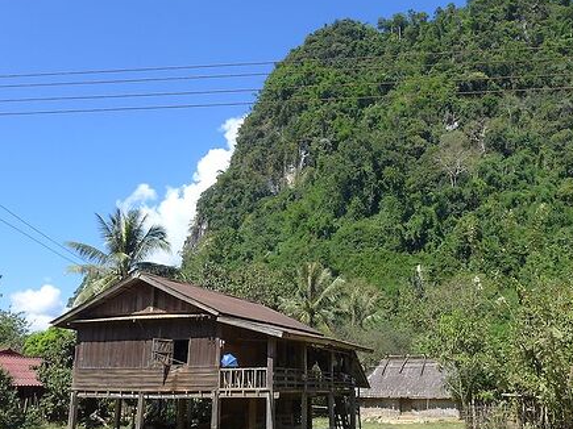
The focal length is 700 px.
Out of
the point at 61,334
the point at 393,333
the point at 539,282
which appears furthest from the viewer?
the point at 393,333

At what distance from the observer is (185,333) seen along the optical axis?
24361 mm

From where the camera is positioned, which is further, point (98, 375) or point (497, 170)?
point (497, 170)

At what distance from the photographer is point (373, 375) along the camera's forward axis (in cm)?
4419

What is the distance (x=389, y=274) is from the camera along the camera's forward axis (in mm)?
70958

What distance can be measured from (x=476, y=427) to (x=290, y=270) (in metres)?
37.6

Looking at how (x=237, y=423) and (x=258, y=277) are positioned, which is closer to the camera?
(x=237, y=423)

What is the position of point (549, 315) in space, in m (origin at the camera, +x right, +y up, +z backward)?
(6.73, -2.58, -17.30)

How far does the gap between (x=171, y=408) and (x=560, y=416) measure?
18.5 m

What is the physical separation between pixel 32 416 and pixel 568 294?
2472cm

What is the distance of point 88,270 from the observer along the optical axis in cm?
3970

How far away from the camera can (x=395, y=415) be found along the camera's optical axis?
41897mm

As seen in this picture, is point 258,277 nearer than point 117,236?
No

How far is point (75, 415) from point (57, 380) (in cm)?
813

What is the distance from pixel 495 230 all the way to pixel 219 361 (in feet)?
164

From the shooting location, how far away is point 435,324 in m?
31.8

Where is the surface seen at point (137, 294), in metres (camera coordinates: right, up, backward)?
(-5.25, -2.83, -25.31)

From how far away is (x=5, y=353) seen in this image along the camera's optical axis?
38.9m

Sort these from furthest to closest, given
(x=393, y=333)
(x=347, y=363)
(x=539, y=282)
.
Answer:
(x=393, y=333) > (x=347, y=363) > (x=539, y=282)

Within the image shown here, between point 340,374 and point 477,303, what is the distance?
852 centimetres

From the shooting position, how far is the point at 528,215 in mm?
66967

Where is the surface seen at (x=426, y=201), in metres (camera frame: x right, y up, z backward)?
(15.63, 1.40, -76.99)

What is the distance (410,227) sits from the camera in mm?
74482
